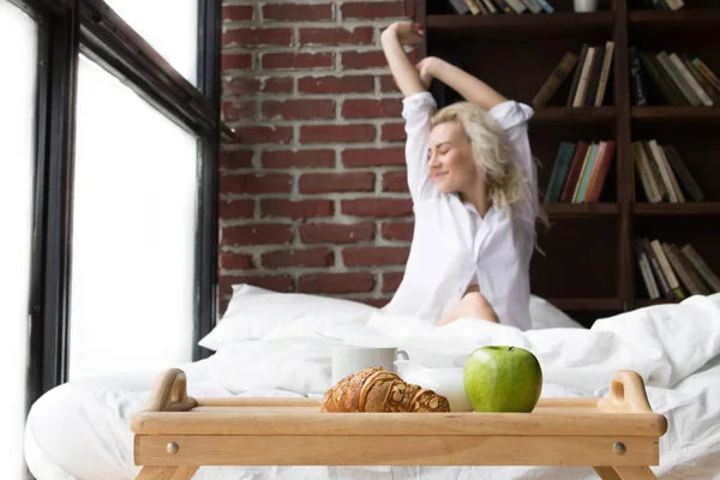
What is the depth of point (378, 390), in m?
1.088
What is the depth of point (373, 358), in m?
1.335
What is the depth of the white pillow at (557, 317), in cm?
275.2
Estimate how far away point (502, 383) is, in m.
1.106
